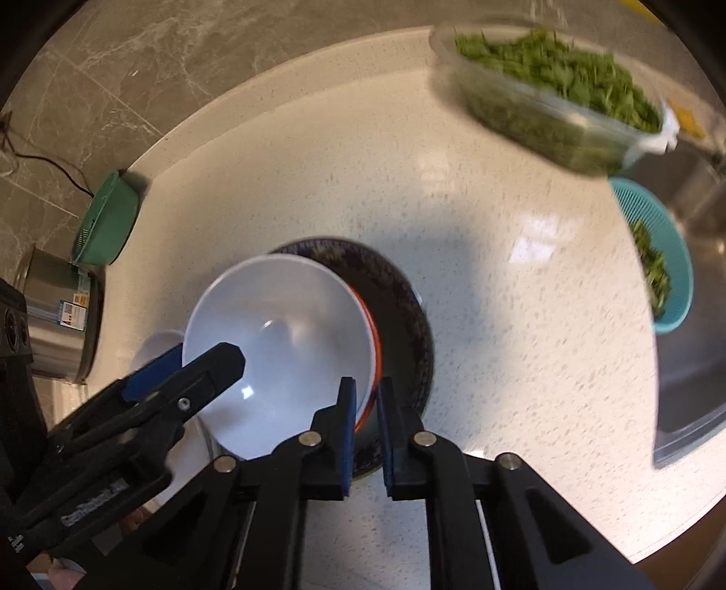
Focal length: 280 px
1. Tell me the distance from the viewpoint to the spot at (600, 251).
161 millimetres.
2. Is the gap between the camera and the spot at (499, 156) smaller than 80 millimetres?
Nope.
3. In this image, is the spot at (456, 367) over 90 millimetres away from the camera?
Yep.
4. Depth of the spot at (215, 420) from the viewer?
134 millimetres.
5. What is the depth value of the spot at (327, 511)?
183 millimetres.
